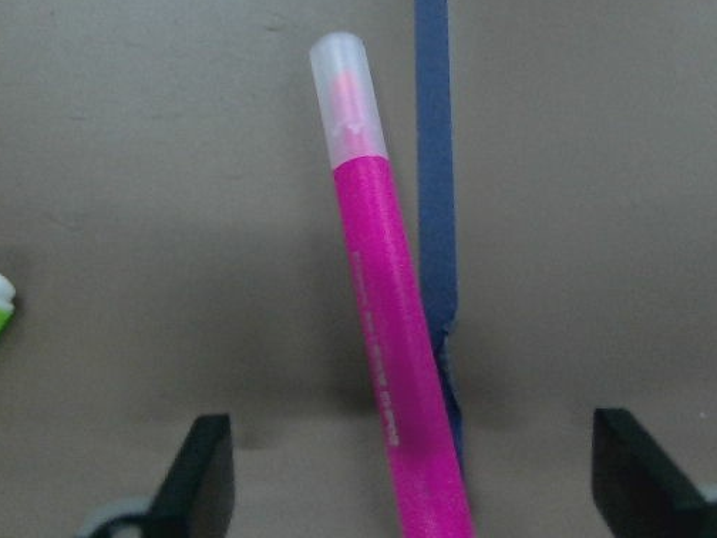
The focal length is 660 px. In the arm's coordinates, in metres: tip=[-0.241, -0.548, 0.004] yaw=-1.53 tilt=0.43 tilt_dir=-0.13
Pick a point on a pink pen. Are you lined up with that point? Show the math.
Pink pen: at (431, 498)
Spot straight below the gripper: (408, 434)
Gap right in the image ≈ 0.003 m
Gap up in the image ≈ -0.013 m
Image right, in the arm's axes = (cos(yaw), sin(yaw)) = (cos(-1.53), sin(-1.53)) = (0.041, -0.999)
Image up, in the arm's axes = (-sin(yaw), cos(yaw)) = (0.999, 0.041)
Move = gap right × image right + gap up × image up = 0.003 × (0.041, -0.999) + (-0.013) × (0.999, 0.041) = (-0.013, -0.004) m
Goal = tip + move = (-0.241, -0.548) + (-0.013, -0.004) = (-0.254, -0.552) m
Length of the move = √((-0.013)² + (-0.004)²) = 0.014 m
Lined up (within 0.02 m)? 0.014 < 0.02, so yes
